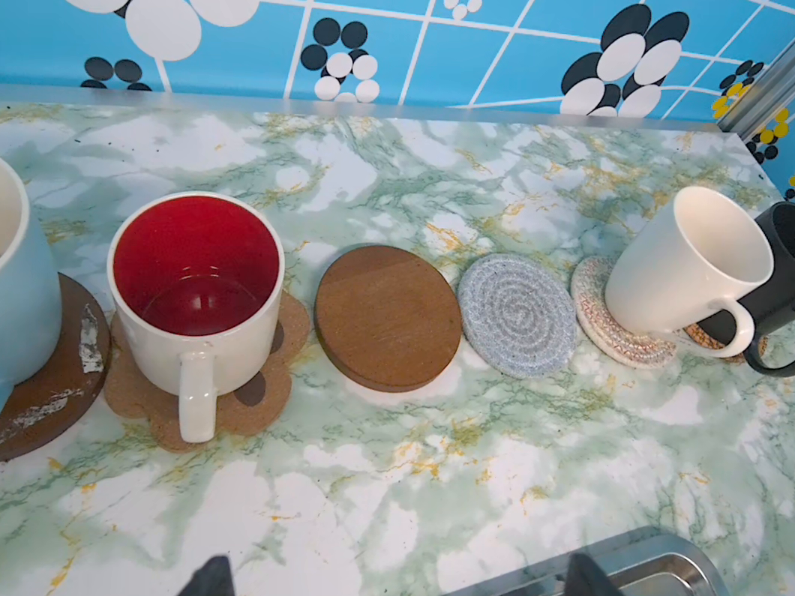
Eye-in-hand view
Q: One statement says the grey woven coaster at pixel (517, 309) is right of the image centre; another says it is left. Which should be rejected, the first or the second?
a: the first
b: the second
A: b
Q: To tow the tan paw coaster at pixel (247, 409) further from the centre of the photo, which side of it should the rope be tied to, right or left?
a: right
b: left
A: b
